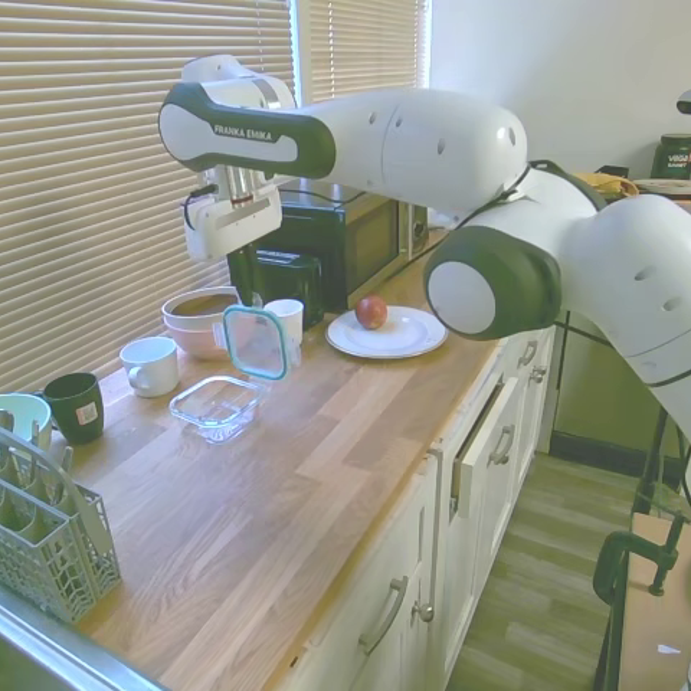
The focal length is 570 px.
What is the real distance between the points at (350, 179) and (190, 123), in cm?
19.9
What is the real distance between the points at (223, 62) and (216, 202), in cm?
17.5
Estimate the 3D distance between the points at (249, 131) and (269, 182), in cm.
27.7
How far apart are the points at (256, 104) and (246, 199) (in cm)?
16.6
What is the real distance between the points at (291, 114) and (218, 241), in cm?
26.5
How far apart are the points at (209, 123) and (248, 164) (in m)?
0.064
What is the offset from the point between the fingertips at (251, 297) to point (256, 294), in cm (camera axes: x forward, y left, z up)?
-0.6, -1.0, 0.4
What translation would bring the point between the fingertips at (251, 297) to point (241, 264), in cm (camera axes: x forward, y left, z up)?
-4.6, 1.0, 4.6
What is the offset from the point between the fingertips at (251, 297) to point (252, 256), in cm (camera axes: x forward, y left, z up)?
-2.8, -0.5, 6.0
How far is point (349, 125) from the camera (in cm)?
55.2
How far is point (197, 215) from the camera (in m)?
0.766
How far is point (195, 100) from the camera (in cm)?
63.0
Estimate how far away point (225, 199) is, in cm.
80.2
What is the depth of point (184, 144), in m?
0.653
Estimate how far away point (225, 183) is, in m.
0.789
